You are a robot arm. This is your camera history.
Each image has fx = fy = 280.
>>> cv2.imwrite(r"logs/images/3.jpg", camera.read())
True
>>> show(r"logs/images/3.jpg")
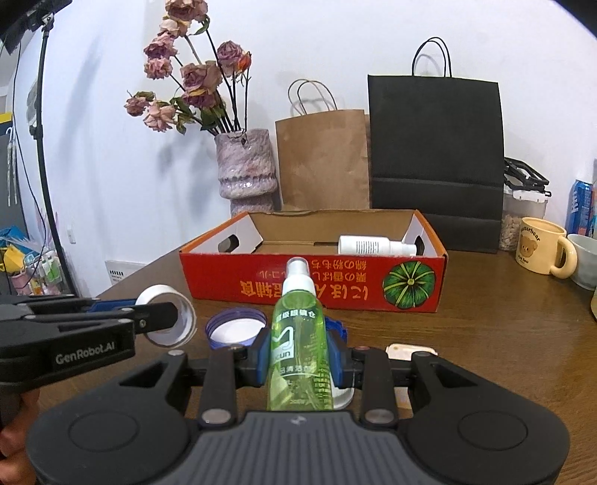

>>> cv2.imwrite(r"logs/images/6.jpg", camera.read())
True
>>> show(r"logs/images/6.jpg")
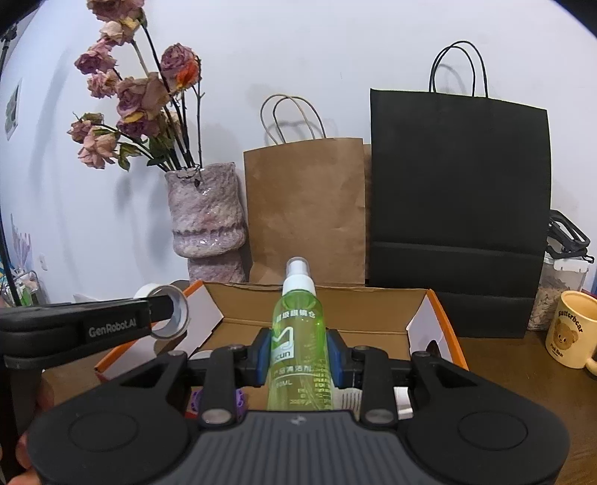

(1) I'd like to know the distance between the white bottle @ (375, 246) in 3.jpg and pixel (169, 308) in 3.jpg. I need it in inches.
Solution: 9.2in.
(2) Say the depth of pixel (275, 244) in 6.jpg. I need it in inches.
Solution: 17.7in.
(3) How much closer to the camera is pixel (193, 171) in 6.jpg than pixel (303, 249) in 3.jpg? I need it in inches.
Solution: 5.4in.
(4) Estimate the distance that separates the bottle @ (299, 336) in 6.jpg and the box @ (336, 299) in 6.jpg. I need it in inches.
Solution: 9.6in.
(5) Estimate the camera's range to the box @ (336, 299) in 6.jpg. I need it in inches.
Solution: 14.3in.
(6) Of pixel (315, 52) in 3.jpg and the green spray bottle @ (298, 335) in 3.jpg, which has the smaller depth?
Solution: The green spray bottle @ (298, 335) in 3.jpg.
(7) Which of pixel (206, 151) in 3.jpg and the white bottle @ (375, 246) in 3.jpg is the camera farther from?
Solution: Pixel (206, 151) in 3.jpg.
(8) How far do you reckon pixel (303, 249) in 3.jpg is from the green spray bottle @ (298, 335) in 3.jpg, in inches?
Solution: 15.7in.
